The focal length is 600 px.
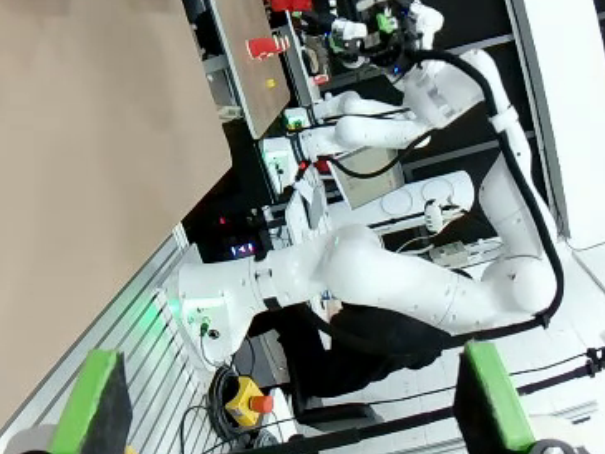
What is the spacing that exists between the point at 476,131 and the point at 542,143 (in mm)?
505

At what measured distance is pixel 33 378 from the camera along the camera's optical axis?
46.2cm

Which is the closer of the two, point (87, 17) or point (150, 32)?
point (87, 17)

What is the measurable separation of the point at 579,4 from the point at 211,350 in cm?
367.1

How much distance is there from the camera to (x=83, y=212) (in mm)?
617

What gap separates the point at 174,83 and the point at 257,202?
43.45 inches

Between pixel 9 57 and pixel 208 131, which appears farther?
pixel 208 131

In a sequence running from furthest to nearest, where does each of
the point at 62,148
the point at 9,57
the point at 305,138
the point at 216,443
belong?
the point at 305,138, the point at 216,443, the point at 62,148, the point at 9,57

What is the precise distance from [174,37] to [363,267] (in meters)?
0.548

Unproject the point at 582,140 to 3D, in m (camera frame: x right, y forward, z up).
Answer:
(1.975, 3.896, 0.593)

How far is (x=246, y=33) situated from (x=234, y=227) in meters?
0.773

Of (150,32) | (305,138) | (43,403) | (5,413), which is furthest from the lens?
(305,138)

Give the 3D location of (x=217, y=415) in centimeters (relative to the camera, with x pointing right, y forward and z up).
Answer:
(-16.2, 111.8, -36.4)

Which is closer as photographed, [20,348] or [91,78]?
[20,348]

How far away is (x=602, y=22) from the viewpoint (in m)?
3.643

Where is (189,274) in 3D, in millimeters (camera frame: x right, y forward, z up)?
(-213, 1122, -90)

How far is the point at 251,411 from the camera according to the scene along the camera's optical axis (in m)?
1.192

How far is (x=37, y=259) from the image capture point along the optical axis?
1.682 feet

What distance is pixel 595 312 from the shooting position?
3.313 meters

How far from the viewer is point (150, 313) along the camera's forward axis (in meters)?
1.005

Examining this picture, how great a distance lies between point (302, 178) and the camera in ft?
8.530

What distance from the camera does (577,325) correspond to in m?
3.296

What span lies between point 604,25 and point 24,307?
165.19 inches
